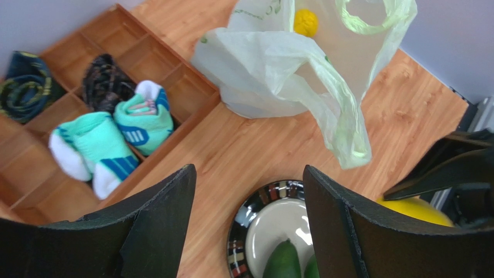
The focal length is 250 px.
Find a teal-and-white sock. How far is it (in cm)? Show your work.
Location: (146, 129)
Endpoints: (125, 137), (166, 97)
Size in the image = √((166 − 125)² + (137 − 97)²) = 57 px
Physical size ≈ 8.9 cm
Distance = focal length × physical size ÷ size in the image = 250 × 8.9 ÷ 57 = 39.0 cm
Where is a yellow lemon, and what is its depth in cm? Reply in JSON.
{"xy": [306, 23], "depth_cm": 51.1}
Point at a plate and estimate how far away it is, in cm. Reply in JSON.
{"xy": [271, 220], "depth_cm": 43.6}
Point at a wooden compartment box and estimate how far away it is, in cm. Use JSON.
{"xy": [45, 198], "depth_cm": 38.8}
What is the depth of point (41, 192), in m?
0.373
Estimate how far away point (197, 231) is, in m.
0.418
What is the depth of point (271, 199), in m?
0.437
